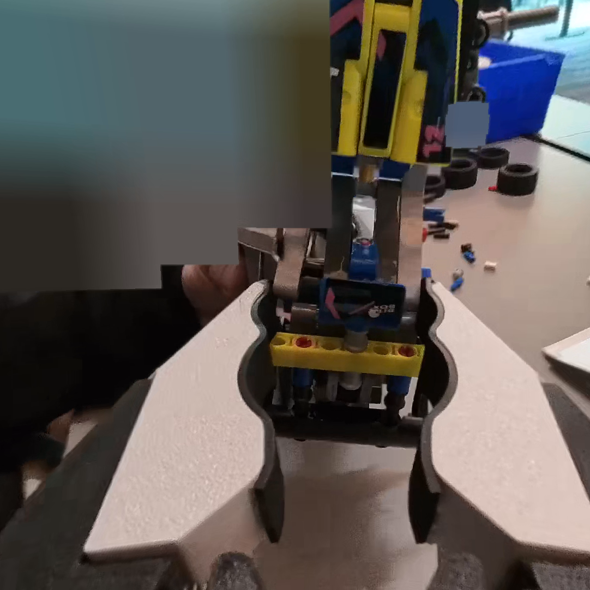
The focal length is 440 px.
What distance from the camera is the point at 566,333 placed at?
0.956ft

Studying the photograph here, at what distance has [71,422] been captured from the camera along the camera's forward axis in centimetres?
31.1

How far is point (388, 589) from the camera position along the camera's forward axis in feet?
0.60

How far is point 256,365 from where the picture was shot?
0.332 ft

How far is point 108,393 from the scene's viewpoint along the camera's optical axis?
322mm

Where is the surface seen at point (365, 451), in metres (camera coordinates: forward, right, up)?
(0.247, 0.043, -0.093)

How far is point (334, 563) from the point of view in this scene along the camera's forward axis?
0.655ft

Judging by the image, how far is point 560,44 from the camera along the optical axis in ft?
13.72

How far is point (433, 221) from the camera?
17.80 inches

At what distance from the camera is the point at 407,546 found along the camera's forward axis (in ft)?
0.65

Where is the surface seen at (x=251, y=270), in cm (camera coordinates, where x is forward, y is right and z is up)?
(18.7, -1.6, 0.9)

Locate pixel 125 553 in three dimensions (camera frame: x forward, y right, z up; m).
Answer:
(0.062, -0.023, -0.037)
